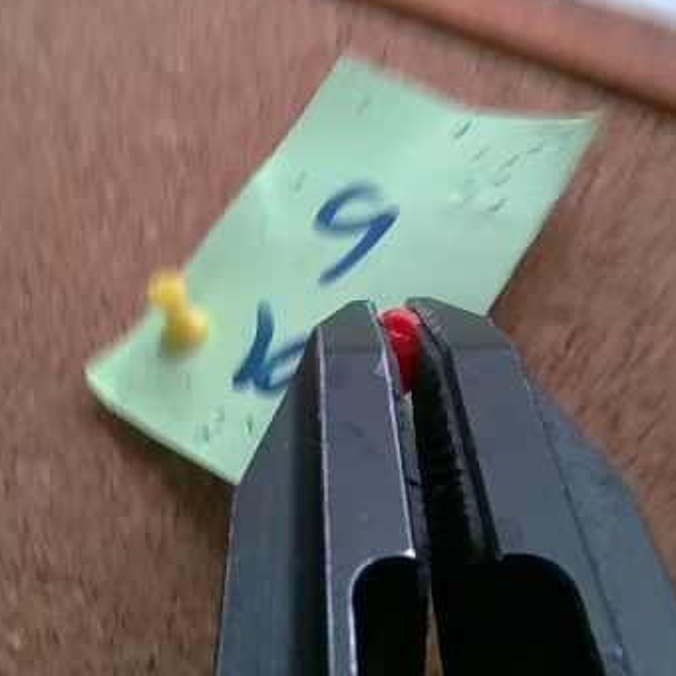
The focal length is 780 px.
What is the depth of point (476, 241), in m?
0.129
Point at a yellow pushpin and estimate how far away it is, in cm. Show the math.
Position in the image: (187, 325)
Edge pixels: (167, 271), (191, 347)
Span in the image = √((191 - 167)² + (347 - 271)²) = 80 px
Actual span ≈ 1.3 cm
Depth = focal length × actual span / span in the image = 780 × 1.3 / 80 = 12.7 cm
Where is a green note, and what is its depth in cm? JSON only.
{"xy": [398, 193], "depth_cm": 13.7}
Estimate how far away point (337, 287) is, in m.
0.130
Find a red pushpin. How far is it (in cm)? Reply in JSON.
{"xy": [398, 323], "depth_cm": 9.6}
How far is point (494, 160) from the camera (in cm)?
13.7
